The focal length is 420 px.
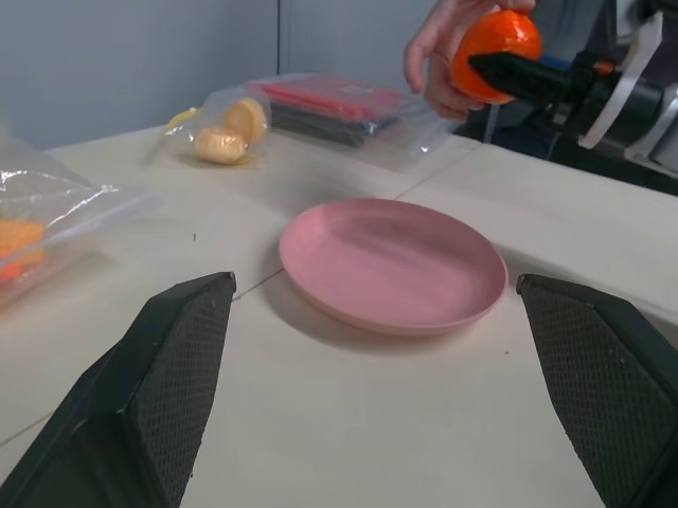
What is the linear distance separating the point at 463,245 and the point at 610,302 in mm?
331

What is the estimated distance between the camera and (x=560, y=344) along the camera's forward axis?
83mm

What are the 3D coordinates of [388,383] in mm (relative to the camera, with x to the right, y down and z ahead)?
(30, 81, 264)

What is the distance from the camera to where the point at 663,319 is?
0.343 m

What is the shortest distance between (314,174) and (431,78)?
0.658ft

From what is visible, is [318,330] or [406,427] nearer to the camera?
[406,427]

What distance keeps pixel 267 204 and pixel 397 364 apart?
24.3 cm

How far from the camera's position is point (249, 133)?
1.823 ft

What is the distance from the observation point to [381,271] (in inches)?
14.11

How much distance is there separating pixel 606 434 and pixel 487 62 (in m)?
0.315

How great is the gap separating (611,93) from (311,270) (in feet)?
0.841

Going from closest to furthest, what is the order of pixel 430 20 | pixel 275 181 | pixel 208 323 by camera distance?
pixel 208 323 < pixel 430 20 < pixel 275 181

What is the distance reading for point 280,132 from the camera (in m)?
0.652

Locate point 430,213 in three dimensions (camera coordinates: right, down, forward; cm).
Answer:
(9.1, -4.2, 42.3)

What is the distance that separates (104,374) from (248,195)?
0.420 m

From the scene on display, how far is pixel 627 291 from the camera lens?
37.5 cm

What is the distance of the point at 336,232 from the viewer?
402mm

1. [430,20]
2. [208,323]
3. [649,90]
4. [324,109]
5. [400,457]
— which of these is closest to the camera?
[208,323]

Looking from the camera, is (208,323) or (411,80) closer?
(208,323)

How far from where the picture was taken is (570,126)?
0.318 metres

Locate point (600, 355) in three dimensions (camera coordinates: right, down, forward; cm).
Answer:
(4.5, 1.7, 7.1)

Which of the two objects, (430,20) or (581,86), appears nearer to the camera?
(581,86)

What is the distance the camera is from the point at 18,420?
0.735 feet
